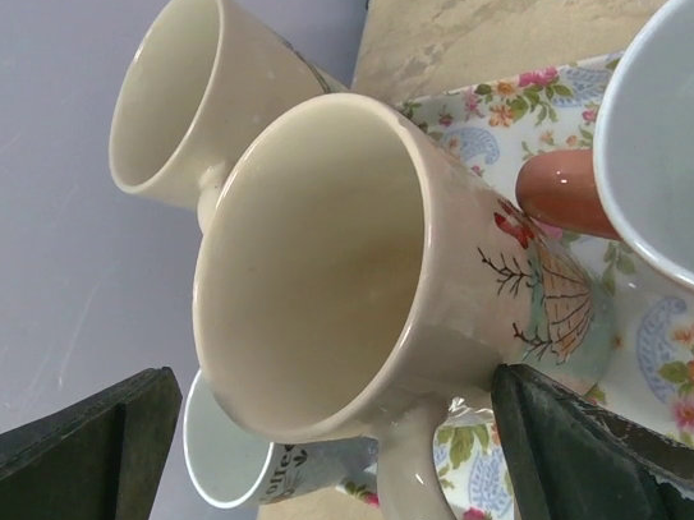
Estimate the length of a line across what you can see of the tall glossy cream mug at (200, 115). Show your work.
Real span ≈ 8.5 cm
Opposite edges: (138, 195), (269, 29)
Apparent span = sqrt((269 - 138)^2 + (195 - 29)^2) = 211 px
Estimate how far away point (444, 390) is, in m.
0.122
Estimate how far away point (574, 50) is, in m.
0.260
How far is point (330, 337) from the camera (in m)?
0.168
